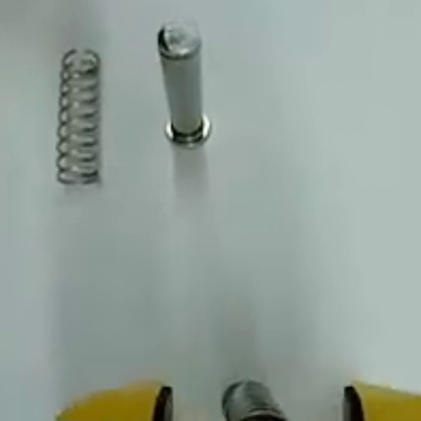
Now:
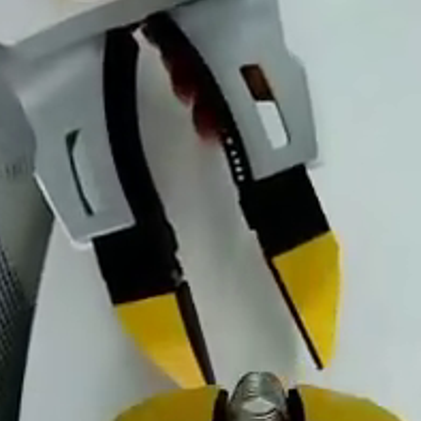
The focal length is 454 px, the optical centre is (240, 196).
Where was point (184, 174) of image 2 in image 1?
out of view
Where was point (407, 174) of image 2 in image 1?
out of view
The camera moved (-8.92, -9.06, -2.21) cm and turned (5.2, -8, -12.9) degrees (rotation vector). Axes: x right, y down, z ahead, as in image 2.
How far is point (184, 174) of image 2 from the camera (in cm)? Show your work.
Match in image 1: out of view, so can't triangulate
Estimated depth: about 23.3 cm
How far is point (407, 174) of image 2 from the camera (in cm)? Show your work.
Match in image 1: out of view, so can't triangulate
Estimated depth: about 23.3 cm
